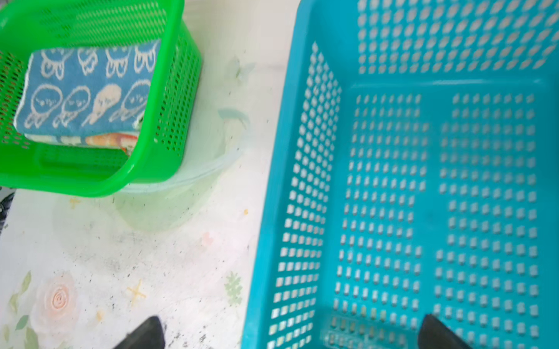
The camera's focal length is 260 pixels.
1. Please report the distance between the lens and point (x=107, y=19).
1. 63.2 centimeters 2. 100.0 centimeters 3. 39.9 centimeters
3.
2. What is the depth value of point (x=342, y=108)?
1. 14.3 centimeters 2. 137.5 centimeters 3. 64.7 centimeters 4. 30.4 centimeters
4.
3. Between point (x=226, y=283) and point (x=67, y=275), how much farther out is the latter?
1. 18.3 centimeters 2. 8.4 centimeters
2.
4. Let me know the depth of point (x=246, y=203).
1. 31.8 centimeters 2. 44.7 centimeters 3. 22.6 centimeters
1.
